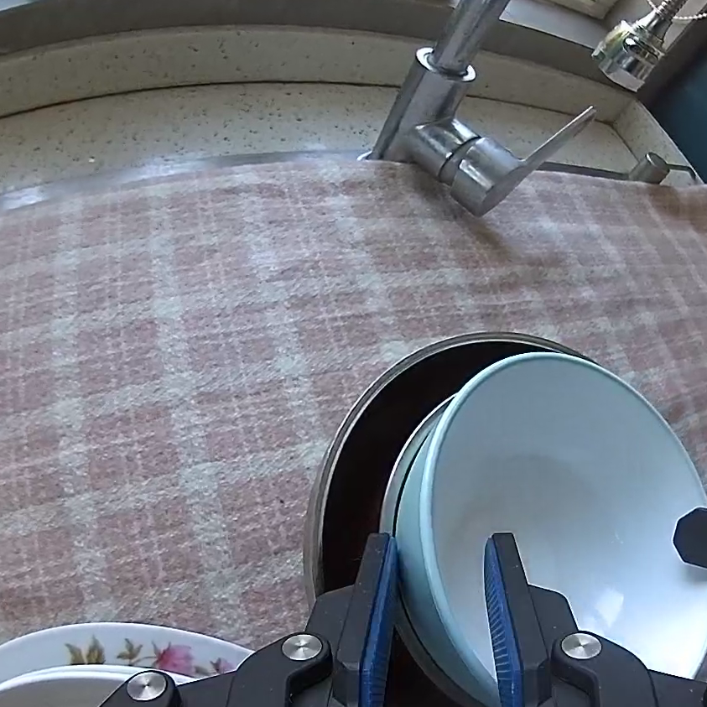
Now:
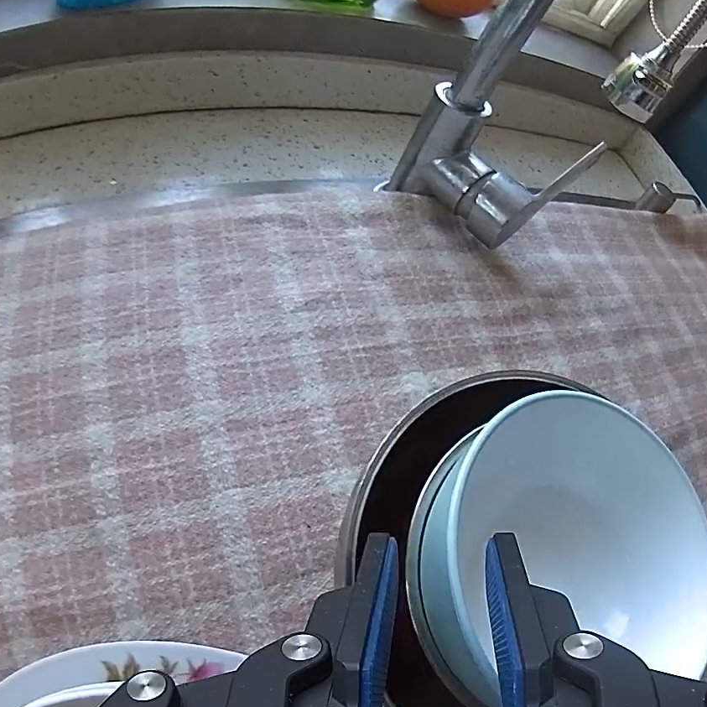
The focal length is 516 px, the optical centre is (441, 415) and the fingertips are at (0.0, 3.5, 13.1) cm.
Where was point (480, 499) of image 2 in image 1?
[456, 469]
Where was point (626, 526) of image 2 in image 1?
[619, 500]
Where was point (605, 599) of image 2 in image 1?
[596, 580]
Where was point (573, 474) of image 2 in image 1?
[560, 443]
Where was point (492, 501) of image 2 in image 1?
[470, 471]
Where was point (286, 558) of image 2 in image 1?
[257, 535]
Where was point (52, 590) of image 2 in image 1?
[20, 572]
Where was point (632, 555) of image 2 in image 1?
[626, 532]
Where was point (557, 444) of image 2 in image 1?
[542, 411]
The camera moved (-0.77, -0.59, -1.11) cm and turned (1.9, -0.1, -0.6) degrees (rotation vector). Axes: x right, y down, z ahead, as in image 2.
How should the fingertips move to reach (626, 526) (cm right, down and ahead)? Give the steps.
Match in image 1: (619, 500)
Lens distortion: small
Corrected for the turn = (619, 500) rotated by (-1.9, 0.1, 0.6) degrees = (620, 520)
Parallax in x = 620 - 626 = -6 px, too small to triangulate
Estimated depth ≈ 17.0 cm
Right of the camera ≈ 6.5 cm
Down from the camera ≈ 3.9 cm
From the fingertips = (right, down, depth) - fingertips = (6.5, 3.9, 17.0) - (0.0, 3.5, 13.1) = (6.5, 0.4, 3.9) cm
Between the fingers? no
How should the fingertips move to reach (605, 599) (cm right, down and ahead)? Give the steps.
Match in image 1: (596, 580)
Lens distortion: too large to triangulate
Estimated depth ≈ 16.2 cm
Right of the camera ≈ 5.6 cm
Down from the camera ≈ 6.3 cm
From the fingertips = (right, down, depth) - fingertips = (5.6, 6.3, 16.2) - (0.0, 3.5, 13.1) = (5.6, 2.8, 3.1) cm
Between the fingers? no
